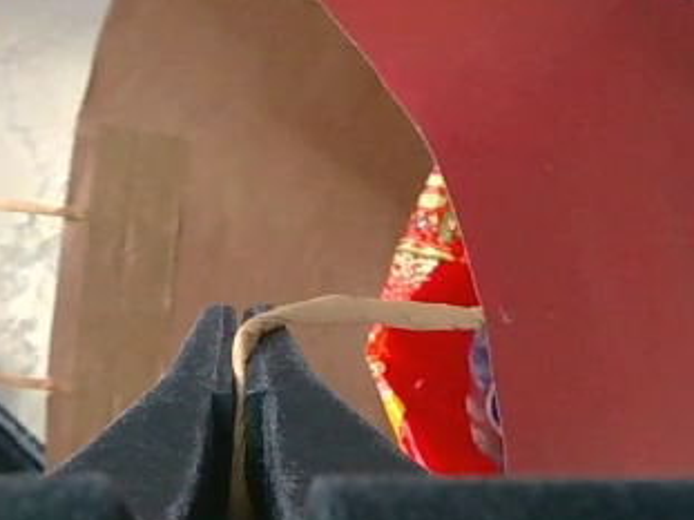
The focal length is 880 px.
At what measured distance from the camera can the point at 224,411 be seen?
0.097 metres

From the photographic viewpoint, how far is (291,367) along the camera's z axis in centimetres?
11.1

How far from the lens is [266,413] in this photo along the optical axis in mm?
95

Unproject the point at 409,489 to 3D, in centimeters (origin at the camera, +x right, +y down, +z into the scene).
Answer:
(0.2, 0.9, 3.5)

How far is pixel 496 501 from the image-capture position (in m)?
0.035

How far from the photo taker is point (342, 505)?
0.036 m

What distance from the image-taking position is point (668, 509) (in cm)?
3.6

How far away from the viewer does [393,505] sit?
35 millimetres

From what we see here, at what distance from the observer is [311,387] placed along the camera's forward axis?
105 mm

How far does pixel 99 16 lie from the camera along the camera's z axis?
72.2 cm
